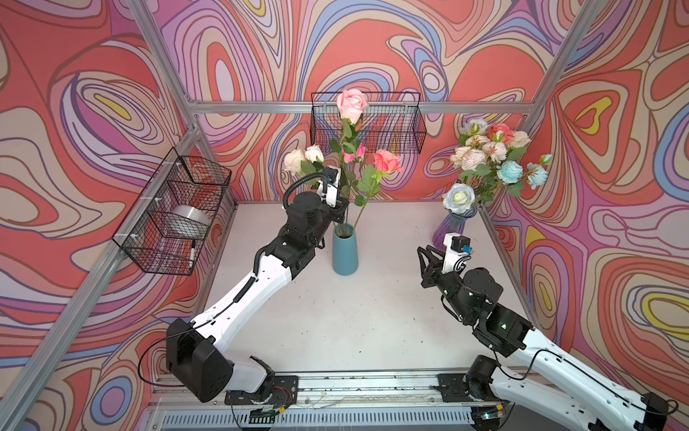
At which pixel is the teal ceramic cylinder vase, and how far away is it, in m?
(345, 262), 0.991 m
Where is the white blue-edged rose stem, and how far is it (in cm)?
(460, 197), 72.0 cm
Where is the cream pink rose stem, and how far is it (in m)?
(516, 144), 0.832 m
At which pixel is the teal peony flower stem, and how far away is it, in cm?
(510, 172), 79.6 cm
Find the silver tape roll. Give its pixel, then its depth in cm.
(196, 222), 71.6 cm
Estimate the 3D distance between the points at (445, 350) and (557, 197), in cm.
60.5
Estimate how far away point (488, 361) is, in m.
0.68
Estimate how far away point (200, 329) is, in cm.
41.4
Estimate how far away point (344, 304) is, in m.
0.92
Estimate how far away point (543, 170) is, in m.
0.79
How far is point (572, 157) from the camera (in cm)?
78.7
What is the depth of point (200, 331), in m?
0.41
